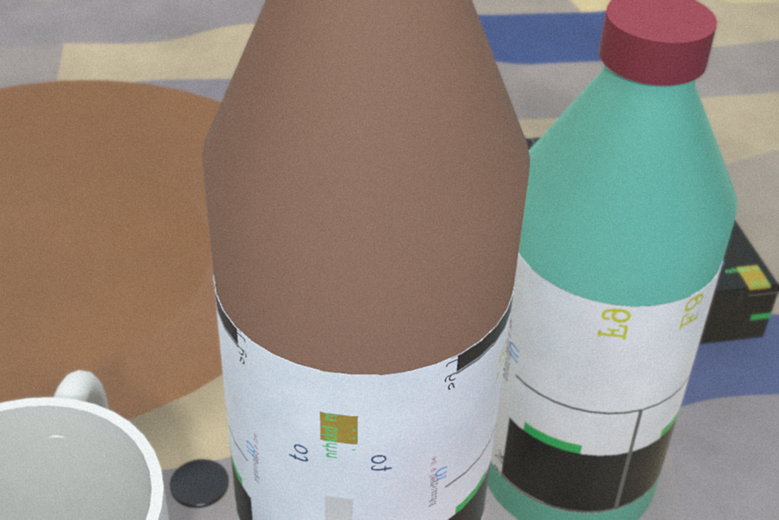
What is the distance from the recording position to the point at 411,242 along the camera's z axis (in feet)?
0.754

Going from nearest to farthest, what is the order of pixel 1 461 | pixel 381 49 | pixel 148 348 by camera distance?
pixel 381 49
pixel 1 461
pixel 148 348

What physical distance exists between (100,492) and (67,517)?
20mm

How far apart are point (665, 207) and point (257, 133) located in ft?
0.437

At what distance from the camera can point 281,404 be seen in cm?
26.6

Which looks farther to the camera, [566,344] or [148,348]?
[148,348]

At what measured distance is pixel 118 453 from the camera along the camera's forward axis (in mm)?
327

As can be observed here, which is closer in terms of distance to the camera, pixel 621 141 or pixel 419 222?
pixel 419 222

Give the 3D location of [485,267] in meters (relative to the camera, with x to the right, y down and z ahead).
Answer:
(0.021, 0.002, 0.246)

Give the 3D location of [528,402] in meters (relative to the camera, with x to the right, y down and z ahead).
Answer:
(0.046, 0.047, 0.369)

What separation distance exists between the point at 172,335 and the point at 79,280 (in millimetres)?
60

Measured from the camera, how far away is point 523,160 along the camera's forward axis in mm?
250

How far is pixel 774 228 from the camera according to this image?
0.542 metres

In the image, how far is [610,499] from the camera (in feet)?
1.269

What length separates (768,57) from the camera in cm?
67.1

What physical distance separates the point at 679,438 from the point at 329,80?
10.77 inches

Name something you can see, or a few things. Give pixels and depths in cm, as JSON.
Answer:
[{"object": "coin", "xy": [199, 483], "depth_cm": 41.2}]

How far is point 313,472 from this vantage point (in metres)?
0.278
